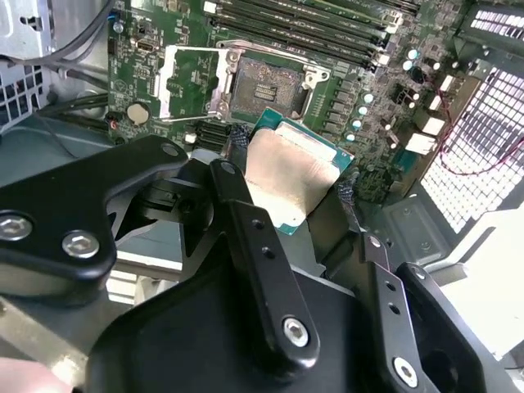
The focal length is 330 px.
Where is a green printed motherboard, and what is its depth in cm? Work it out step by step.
Pixel: (346, 67)
Edge pixels: (109, 101), (426, 101)
Span in the image = 426 − 109 = 317 px
Actual span ≈ 29.9 cm
Distance = focal length × actual span ÷ span in the image = 330 × 29.9 ÷ 317 = 31.1 cm
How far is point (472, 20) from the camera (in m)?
0.253
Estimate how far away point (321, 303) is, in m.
0.081
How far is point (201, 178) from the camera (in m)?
0.108
